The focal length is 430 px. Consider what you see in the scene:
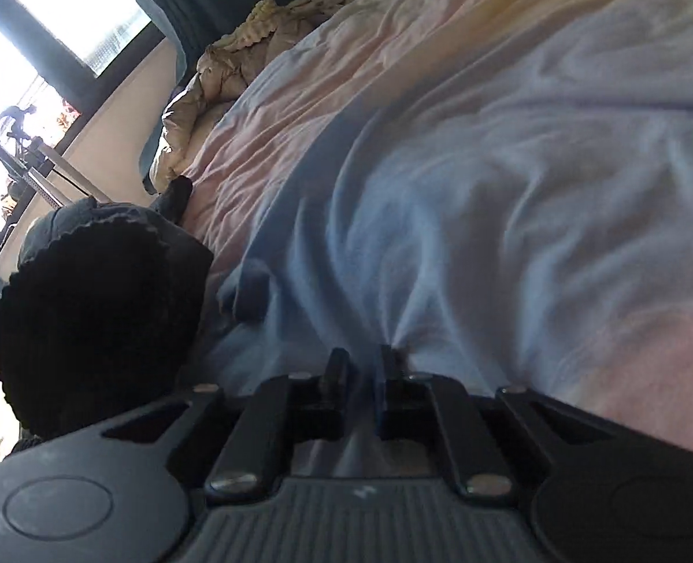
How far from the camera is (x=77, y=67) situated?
1.314 m

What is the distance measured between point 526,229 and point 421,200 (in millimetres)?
48

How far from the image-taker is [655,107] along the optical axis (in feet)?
0.453

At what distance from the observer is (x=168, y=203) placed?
394 mm

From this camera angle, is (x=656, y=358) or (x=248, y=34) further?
(x=248, y=34)

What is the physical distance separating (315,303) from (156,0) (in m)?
1.454

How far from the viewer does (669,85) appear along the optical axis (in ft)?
0.446

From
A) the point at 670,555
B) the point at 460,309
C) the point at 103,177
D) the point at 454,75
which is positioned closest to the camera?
the point at 670,555

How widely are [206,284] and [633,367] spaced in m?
0.245

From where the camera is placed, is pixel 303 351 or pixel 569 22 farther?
pixel 569 22

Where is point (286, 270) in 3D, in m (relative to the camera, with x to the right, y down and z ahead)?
(-0.030, -0.005, 0.212)

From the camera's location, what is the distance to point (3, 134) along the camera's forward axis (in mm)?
958

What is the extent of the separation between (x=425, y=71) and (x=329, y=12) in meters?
1.011

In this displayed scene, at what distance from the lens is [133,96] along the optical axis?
1.360m

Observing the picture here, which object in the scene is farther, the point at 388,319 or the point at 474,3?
the point at 474,3

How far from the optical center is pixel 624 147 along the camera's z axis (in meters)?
0.137

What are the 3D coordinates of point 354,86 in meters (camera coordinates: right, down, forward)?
(0.006, -0.171, 0.355)

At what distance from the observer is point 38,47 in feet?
3.928

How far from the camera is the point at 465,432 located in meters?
0.070

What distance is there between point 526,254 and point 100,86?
1774mm

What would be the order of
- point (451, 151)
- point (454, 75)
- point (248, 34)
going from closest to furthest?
point (451, 151) → point (454, 75) → point (248, 34)

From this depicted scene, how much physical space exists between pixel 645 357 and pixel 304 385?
0.282 ft

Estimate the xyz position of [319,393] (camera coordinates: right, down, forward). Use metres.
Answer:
(-0.006, 0.025, 0.095)
